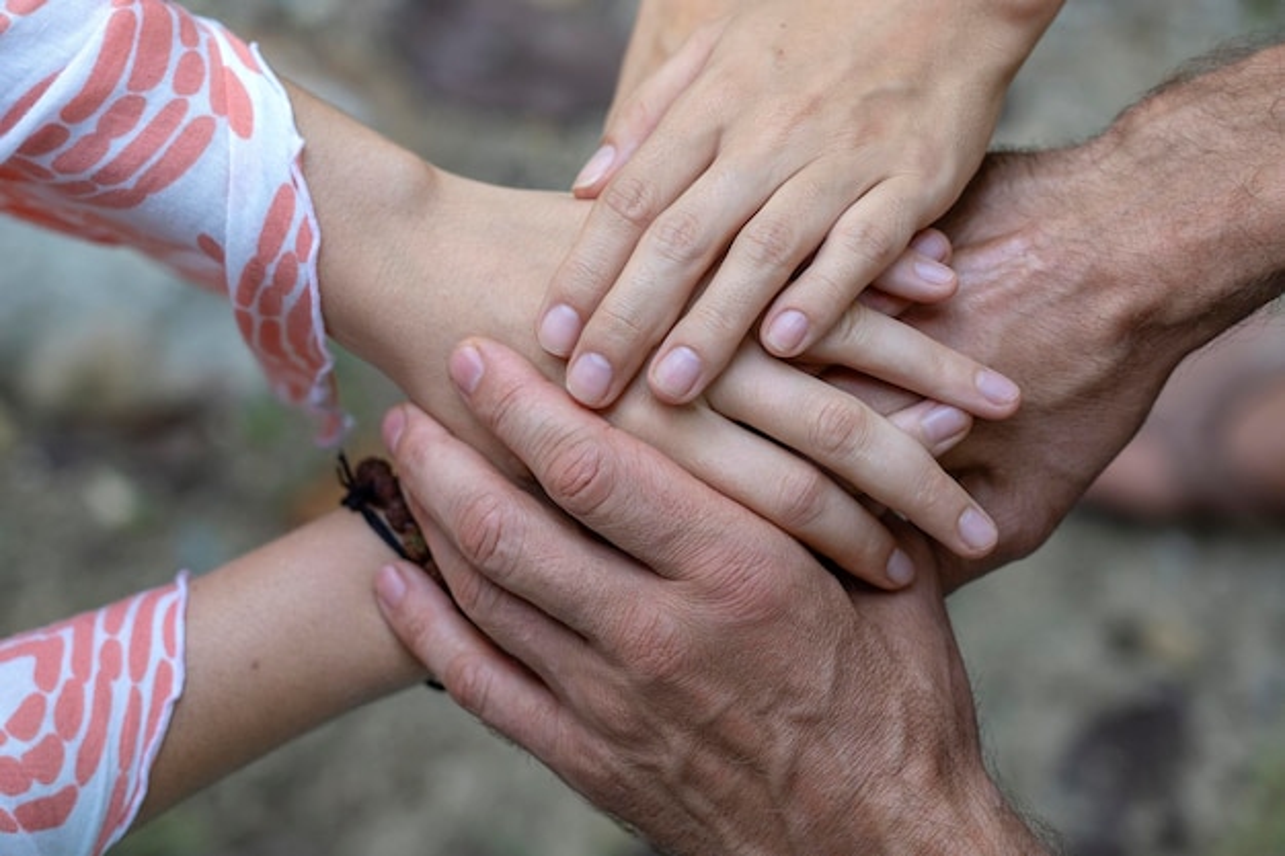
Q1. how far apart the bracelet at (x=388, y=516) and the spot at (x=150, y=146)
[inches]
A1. around 4.3 inches

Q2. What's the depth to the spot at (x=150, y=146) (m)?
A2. around 0.526 metres

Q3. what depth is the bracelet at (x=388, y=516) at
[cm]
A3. around 58.1 centimetres

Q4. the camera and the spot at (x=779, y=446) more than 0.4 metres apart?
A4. yes

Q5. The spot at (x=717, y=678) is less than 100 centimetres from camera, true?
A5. yes

